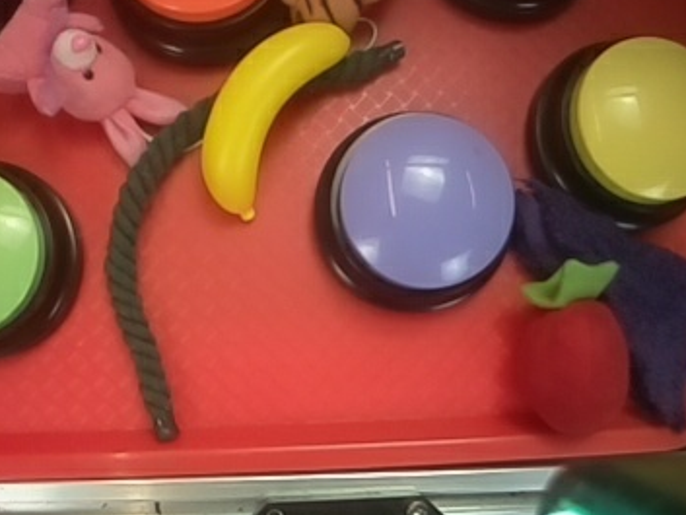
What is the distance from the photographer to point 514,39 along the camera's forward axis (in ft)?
0.993

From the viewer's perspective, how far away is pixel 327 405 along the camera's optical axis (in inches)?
10.64

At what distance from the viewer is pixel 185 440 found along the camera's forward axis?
0.850 feet

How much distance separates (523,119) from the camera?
0.297 metres

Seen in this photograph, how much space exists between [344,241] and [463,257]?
4.6 cm

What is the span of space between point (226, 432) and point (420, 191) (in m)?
0.127

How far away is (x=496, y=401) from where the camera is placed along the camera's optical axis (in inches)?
10.87

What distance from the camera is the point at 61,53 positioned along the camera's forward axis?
0.249 meters

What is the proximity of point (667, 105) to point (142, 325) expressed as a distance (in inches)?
9.18

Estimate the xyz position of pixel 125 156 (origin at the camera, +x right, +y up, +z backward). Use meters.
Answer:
(-0.091, 0.043, -0.270)

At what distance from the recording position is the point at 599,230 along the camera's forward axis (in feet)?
0.909

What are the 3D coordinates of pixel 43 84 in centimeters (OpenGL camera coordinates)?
(-11.9, 7.0, -25.5)

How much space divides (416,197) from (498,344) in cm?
7.6

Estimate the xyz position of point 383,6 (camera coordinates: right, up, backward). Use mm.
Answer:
(18, 112, -299)

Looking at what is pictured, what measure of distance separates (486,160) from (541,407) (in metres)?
0.100

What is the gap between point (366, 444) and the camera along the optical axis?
26.2 cm

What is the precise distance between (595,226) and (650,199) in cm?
2.3

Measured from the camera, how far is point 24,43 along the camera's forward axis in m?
0.254
